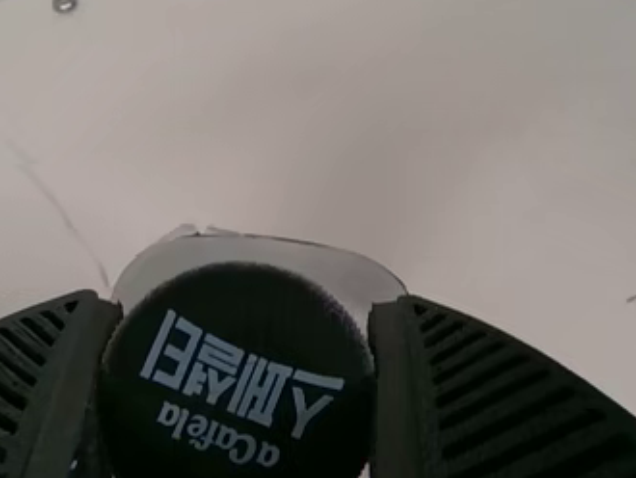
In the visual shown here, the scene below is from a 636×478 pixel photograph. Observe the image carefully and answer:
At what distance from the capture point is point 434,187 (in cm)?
40.6

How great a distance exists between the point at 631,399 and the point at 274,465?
313 millimetres

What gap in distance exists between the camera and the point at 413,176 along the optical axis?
16.05 inches

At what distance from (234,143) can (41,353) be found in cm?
31.3

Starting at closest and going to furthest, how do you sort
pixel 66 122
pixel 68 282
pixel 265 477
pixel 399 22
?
pixel 265 477 < pixel 68 282 < pixel 66 122 < pixel 399 22

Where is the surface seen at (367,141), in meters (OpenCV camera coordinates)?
(0.027, -0.053, 0.415)

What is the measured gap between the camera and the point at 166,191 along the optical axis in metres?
0.397

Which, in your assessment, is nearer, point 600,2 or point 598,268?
point 598,268

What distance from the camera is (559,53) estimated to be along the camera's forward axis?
0.444 meters

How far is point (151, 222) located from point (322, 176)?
9.4 cm

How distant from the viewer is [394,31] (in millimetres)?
443

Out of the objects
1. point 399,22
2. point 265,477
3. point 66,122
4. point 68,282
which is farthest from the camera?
point 399,22

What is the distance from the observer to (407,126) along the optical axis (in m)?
0.420

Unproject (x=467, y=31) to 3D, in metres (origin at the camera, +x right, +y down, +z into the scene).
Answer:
(0.088, -0.122, 0.446)

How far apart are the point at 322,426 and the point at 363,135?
12.76 inches

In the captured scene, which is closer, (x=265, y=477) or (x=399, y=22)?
(x=265, y=477)

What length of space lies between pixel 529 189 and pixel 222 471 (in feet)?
1.107

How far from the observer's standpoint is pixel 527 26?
450 millimetres

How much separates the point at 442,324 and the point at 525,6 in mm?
388

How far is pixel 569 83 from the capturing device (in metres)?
0.436

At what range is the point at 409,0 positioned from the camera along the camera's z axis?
1.485ft

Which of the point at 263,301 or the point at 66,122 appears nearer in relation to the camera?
the point at 263,301

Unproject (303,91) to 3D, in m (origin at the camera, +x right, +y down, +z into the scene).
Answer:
(-0.008, -0.083, 0.424)
